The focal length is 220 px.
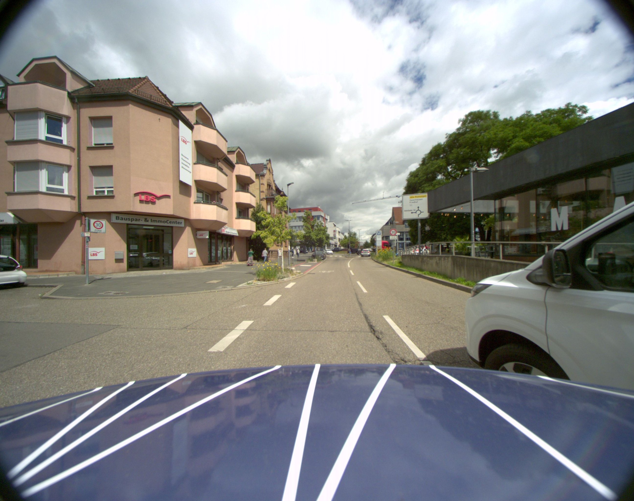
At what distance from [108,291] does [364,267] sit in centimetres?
1606

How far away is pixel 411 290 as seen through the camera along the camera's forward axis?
846cm

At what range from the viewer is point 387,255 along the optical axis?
852 inches

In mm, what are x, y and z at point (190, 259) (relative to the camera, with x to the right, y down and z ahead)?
(-9007, 492, 15704)

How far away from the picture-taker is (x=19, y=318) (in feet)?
19.5

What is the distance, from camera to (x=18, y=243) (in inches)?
539

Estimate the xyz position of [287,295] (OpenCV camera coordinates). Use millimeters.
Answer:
(-1157, 1623, 8457)

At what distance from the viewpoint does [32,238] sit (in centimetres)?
1335

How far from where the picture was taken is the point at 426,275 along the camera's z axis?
11345mm

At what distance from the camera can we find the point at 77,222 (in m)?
12.8

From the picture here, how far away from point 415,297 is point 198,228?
49.9 feet

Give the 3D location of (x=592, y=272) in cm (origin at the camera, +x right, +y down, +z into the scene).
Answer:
(175, 12, 142)

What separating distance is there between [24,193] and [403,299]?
19709mm

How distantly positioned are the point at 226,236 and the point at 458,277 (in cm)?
1921

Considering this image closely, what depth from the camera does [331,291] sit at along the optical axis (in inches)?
349

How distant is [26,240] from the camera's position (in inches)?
538

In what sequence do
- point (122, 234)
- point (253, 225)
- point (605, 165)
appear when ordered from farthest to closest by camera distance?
point (253, 225) > point (122, 234) > point (605, 165)

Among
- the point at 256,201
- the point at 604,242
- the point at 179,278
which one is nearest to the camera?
the point at 604,242

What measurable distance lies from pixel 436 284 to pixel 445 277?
127cm

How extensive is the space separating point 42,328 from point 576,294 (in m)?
8.96

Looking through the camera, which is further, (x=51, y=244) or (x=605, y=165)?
(x=51, y=244)

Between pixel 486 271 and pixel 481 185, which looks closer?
pixel 486 271

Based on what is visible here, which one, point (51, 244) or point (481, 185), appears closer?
point (481, 185)
